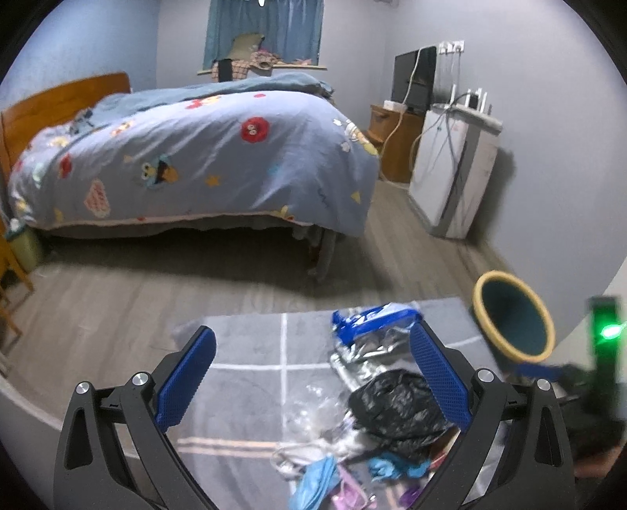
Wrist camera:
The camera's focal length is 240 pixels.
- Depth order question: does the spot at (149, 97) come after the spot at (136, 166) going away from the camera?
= yep
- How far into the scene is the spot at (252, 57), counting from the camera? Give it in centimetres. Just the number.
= 216.4
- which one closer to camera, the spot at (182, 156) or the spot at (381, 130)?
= spot at (182, 156)
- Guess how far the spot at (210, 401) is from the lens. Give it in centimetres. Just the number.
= 27.1
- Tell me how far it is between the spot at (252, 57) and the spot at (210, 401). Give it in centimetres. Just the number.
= 336.8
